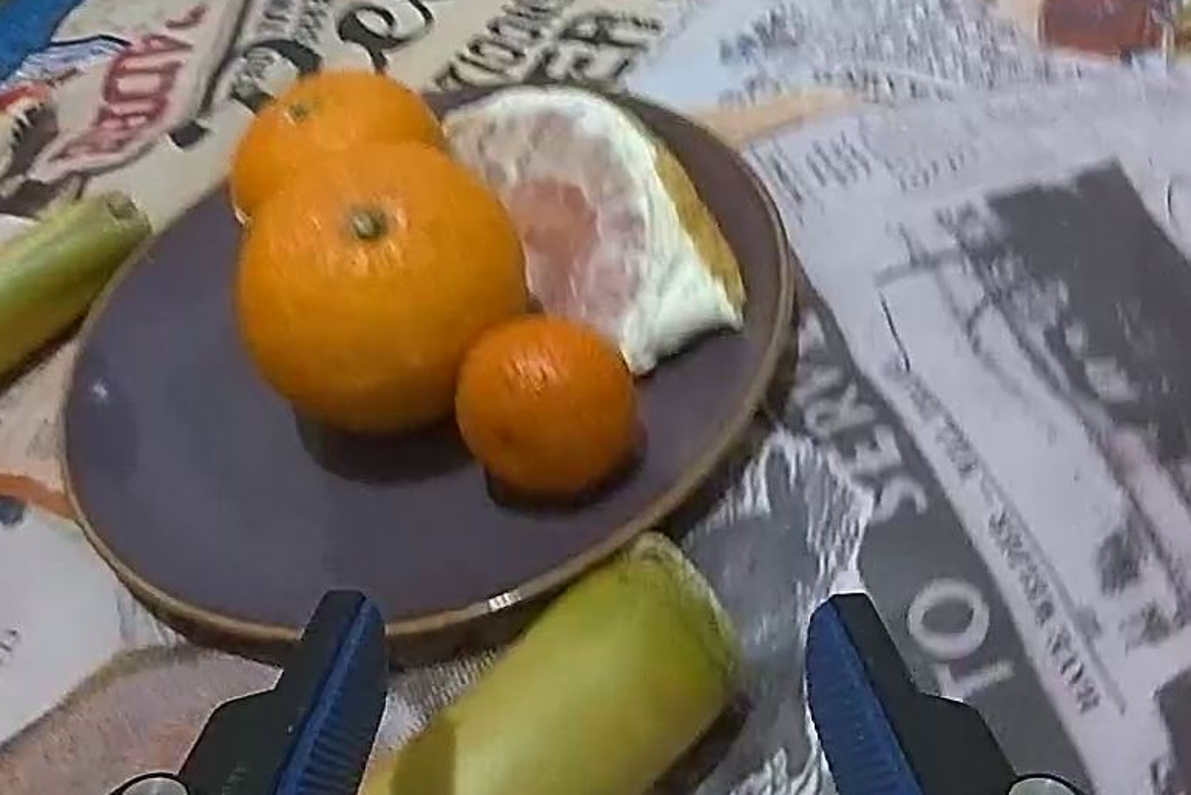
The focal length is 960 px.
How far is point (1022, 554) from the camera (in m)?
0.174
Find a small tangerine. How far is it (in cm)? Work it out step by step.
Pixel: (545, 402)
Edge pixels: (498, 327), (596, 489)
Apparent size = √((596 − 498)² + (489 − 327)²) = 189 px
Actual size ≈ 3.8 cm
Depth = focal length × actual size / apparent size = 960 × 3.8 / 189 = 19.3 cm
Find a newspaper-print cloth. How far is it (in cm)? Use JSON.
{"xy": [1159, 321], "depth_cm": 21.6}
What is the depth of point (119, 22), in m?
0.874
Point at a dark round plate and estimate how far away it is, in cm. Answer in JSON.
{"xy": [249, 491], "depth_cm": 21.9}
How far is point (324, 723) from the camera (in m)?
0.089
